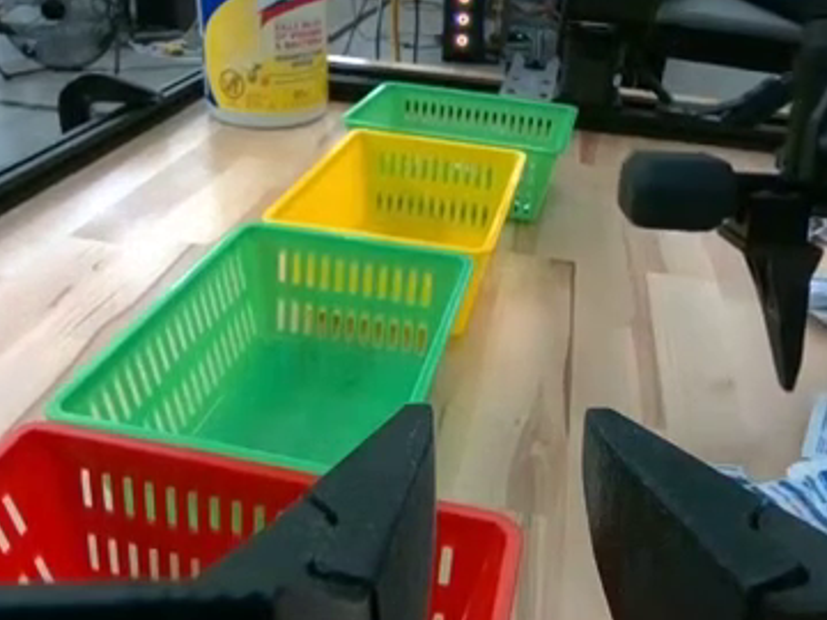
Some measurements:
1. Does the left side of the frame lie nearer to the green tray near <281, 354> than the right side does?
yes
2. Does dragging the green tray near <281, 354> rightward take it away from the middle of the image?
no
